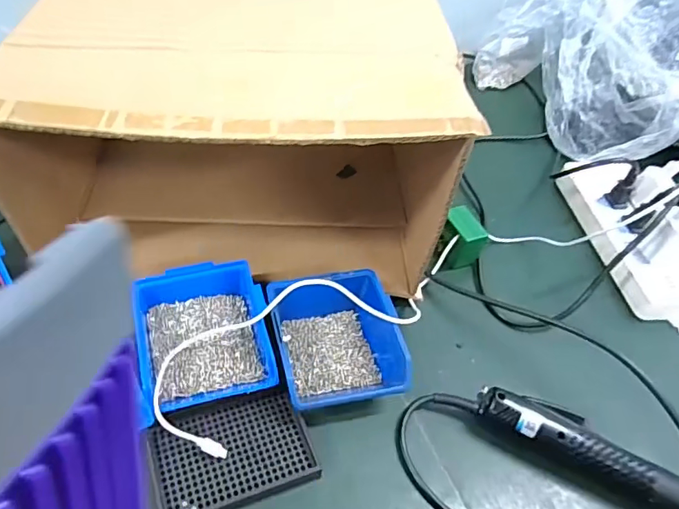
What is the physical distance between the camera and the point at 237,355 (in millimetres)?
470

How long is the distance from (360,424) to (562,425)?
0.169 metres

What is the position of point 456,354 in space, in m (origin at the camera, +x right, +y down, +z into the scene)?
(0.116, 0.103, 0.525)

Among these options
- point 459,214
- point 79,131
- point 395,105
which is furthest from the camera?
point 459,214

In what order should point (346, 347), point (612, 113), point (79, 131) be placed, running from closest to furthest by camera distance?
point (79, 131), point (346, 347), point (612, 113)

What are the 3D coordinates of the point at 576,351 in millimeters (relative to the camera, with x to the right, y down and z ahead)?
(231, 97, 529)

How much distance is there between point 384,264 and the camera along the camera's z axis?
22.91 inches

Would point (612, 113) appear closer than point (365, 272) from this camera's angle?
No

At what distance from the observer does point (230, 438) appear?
42.3 cm

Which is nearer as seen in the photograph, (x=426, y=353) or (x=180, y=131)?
(x=180, y=131)

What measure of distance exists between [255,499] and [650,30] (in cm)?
71.8

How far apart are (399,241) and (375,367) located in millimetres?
178

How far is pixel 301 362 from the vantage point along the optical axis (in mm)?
487

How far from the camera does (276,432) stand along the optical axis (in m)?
0.435

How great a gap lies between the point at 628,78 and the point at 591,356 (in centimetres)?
44.8

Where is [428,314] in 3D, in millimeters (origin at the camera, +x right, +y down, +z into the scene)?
(92, 66, 550)

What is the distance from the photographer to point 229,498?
39.4 centimetres

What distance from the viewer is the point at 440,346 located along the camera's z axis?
52.9cm

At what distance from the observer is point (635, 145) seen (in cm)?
64.4

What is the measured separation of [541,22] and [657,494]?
69.8 centimetres

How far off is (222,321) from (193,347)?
0.039 metres

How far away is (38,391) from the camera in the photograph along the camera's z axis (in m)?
0.070
